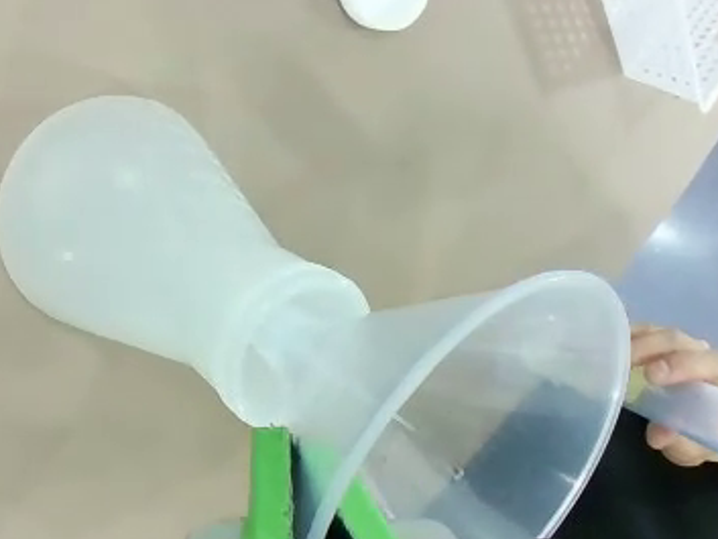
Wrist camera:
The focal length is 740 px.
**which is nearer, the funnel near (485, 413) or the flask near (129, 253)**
That would be the funnel.

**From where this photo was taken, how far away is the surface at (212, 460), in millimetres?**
It's roughly 402 millimetres from the lens.

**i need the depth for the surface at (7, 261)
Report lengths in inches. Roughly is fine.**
Roughly 12 inches.

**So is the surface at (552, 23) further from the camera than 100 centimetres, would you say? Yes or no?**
no

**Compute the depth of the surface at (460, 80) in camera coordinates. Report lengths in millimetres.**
Roughly 426 millimetres from the viewpoint.

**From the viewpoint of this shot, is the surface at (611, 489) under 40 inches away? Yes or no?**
yes

